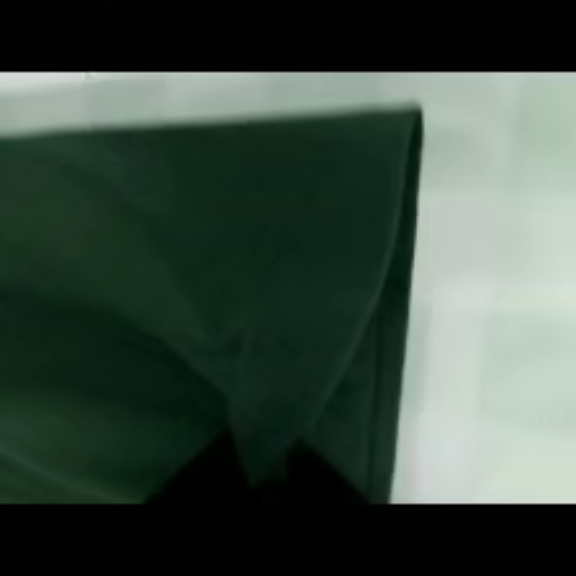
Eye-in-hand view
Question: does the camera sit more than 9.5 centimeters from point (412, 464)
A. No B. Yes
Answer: B

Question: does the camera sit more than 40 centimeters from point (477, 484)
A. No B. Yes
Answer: A

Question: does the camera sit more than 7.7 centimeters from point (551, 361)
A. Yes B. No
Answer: A

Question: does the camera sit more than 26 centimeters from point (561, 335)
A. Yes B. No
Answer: B

